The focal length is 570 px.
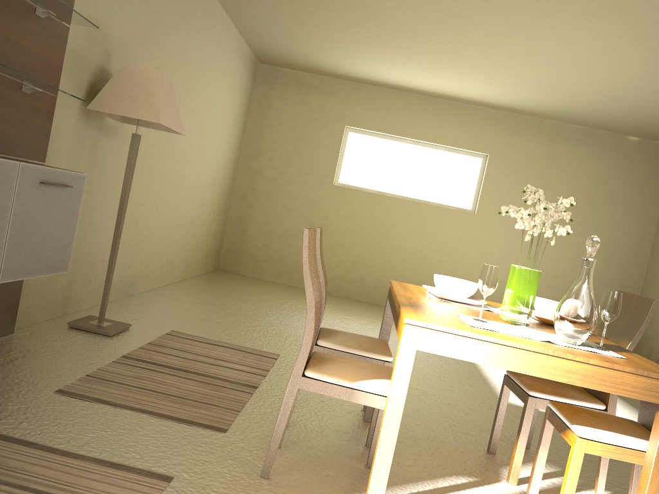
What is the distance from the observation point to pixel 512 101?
7.24 m

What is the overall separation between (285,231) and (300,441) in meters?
5.51

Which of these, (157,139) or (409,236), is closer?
(157,139)

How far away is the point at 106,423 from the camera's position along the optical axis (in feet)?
8.16

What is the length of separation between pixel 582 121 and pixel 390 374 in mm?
6305

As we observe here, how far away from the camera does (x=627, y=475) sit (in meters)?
3.23

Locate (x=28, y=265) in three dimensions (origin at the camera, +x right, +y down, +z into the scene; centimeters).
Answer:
(-149, 9, 282)

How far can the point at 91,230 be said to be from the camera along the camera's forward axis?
13.8ft

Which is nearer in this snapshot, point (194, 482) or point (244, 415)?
point (194, 482)

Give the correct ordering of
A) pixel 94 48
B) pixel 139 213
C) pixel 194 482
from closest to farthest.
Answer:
pixel 194 482 < pixel 94 48 < pixel 139 213

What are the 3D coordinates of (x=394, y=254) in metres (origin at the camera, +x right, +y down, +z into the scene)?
(0.92, 0.10, 8.01)

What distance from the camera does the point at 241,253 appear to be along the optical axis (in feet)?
26.8

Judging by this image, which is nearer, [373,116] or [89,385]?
[89,385]

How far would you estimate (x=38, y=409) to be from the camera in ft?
8.16

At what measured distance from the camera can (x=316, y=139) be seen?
8030mm

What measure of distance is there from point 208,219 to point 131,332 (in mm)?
3284

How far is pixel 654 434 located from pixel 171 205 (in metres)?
4.76

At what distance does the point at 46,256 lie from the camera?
117 inches

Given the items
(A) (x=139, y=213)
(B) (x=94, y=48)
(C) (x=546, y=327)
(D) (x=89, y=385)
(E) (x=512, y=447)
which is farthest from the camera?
(A) (x=139, y=213)

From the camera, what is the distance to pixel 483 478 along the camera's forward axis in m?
2.75

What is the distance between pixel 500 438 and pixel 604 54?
360 centimetres

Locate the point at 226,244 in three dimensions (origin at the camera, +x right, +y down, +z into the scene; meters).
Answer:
(-1.48, -0.04, 8.17)

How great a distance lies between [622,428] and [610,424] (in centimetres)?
5
